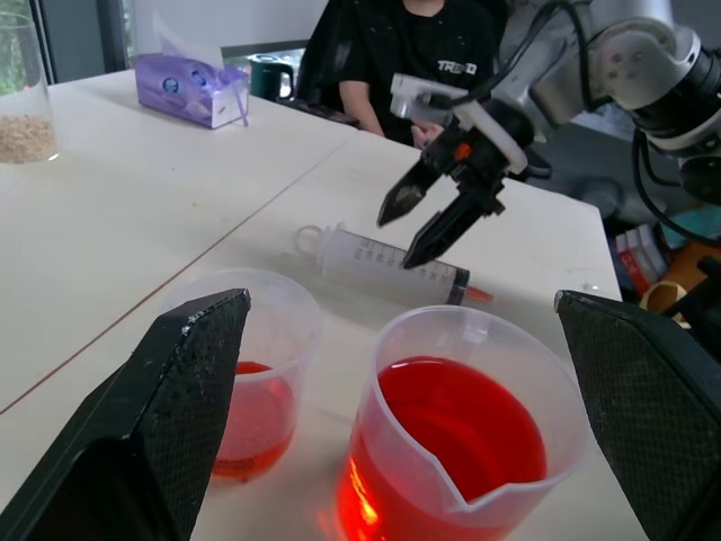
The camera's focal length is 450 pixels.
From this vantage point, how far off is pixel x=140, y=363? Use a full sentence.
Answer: The depth of pixel x=140, y=363 is 65 millimeters.
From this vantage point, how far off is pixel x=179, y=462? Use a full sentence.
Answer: The depth of pixel x=179, y=462 is 65 millimeters.
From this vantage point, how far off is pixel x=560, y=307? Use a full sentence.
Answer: The depth of pixel x=560, y=307 is 100 millimeters.
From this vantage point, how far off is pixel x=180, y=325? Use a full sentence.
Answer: The depth of pixel x=180, y=325 is 73 millimeters.
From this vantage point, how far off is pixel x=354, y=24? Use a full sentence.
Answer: The depth of pixel x=354, y=24 is 996 millimeters.
